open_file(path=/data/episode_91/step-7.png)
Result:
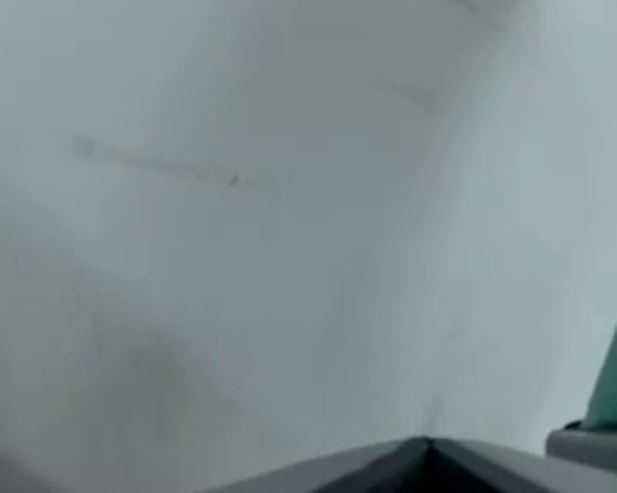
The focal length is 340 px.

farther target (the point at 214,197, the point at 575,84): The point at 575,84.
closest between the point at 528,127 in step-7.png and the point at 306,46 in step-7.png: The point at 306,46 in step-7.png.
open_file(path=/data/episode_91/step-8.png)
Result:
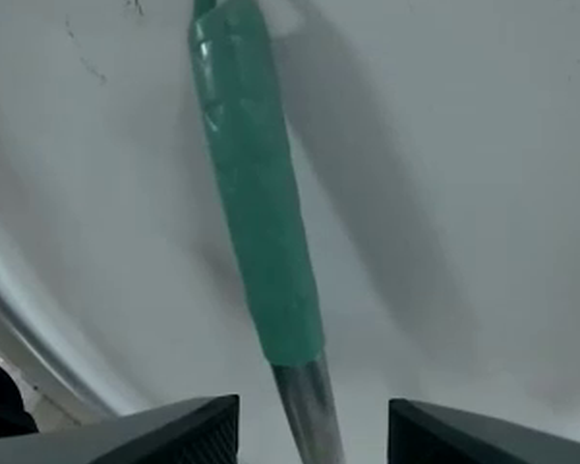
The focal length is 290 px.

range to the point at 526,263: 3 in.
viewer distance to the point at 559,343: 3 in.
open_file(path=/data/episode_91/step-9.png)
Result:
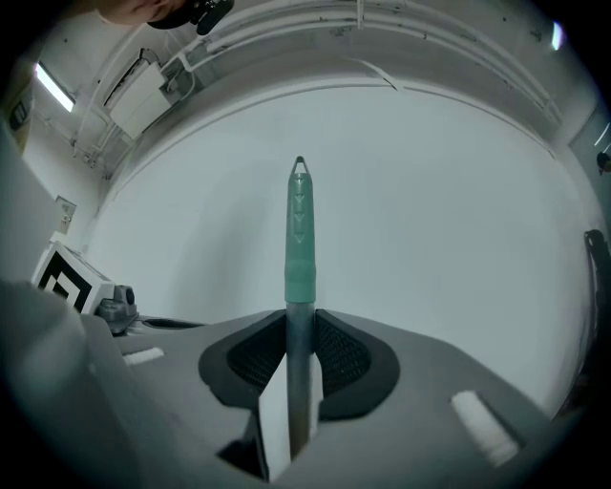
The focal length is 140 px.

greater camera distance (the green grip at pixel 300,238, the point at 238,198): The point at 238,198.
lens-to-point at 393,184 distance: 11 in.
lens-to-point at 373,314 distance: 8 in.
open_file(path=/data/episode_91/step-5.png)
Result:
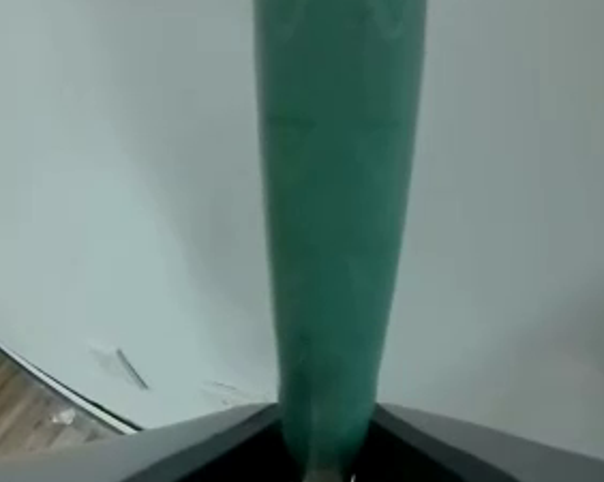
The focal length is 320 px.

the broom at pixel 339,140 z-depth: 2 in.
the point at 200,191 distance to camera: 8 in.
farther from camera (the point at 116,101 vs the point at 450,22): The point at 116,101.
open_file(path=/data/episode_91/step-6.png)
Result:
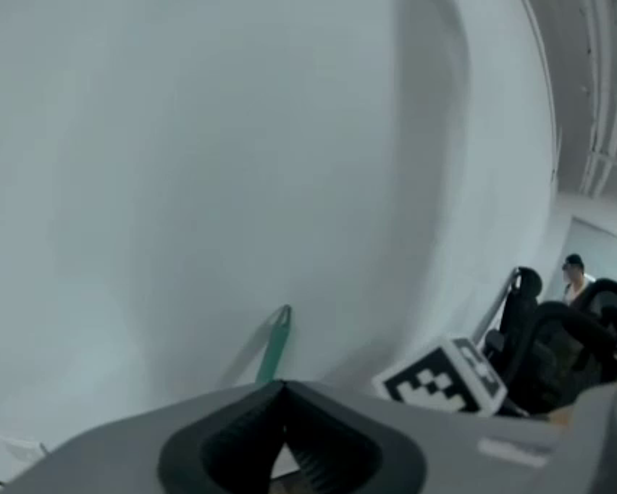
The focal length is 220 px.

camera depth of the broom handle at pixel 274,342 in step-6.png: 10 in.
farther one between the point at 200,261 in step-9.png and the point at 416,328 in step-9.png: The point at 200,261 in step-9.png.
